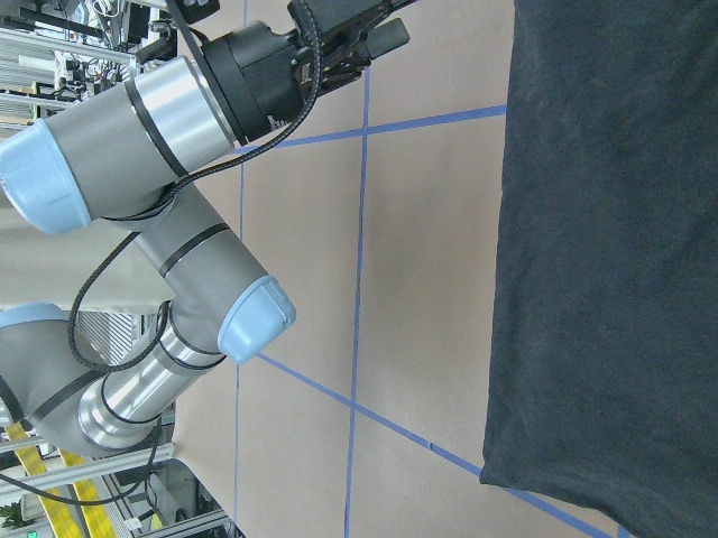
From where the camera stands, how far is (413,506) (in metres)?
0.664

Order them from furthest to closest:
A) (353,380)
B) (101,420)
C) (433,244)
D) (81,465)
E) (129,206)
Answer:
1. (81,465)
2. (353,380)
3. (433,244)
4. (101,420)
5. (129,206)

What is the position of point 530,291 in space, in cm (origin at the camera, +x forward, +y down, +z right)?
(51.0, 2.4, 16.7)

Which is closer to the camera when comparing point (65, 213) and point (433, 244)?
point (65, 213)

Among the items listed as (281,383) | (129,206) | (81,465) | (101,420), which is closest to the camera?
(129,206)

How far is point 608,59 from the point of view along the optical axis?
43.6cm

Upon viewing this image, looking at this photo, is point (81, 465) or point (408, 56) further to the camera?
point (81, 465)

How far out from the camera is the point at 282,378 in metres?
0.929

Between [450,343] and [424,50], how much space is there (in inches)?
13.91

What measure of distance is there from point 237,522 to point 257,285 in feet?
2.854

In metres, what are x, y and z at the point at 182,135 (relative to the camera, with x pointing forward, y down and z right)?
(0.360, -0.092, -0.124)

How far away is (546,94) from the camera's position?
483 mm

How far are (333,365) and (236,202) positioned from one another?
44.4 cm

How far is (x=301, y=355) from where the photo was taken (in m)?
0.875

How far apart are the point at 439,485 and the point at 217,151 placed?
473 millimetres

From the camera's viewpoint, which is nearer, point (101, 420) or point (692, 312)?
point (692, 312)

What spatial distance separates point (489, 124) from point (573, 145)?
0.362 ft

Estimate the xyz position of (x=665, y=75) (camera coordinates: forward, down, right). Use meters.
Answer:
(0.404, -0.150, 0.239)

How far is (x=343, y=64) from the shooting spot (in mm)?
405

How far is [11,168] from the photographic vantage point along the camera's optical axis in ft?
1.129

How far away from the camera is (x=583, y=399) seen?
0.466 m

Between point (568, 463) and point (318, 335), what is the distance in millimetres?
446

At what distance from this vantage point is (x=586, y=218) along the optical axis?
463 mm
